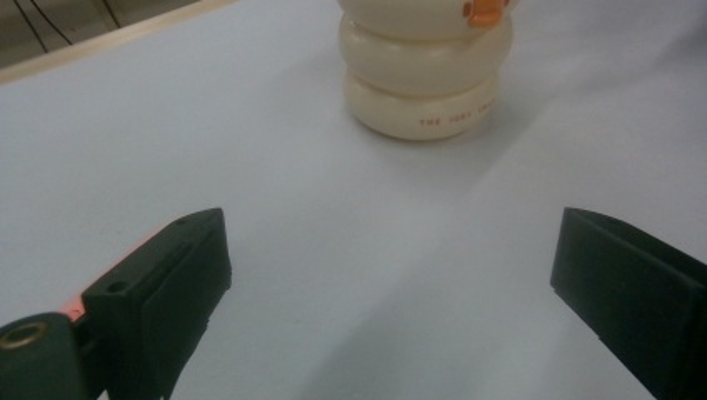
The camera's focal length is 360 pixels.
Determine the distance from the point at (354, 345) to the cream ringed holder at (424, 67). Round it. 14 cm
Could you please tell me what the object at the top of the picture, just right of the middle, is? It looks like a cream-coloured container or cup with stacked, rounded rings and a small orange part near the top, though it is cut off by the edge of the photo.
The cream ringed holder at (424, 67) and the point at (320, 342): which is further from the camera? the cream ringed holder at (424, 67)
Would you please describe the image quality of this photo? The photo is somewhat soft and grainy, with muted lighting and faint shadows across the surface.
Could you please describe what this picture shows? Two dark gripper fingers reach in from the lower left and right over a pale tabletop, with a cream-coloured ringed object standing at the top and a bit of reddish-orange showing beside the left finger.
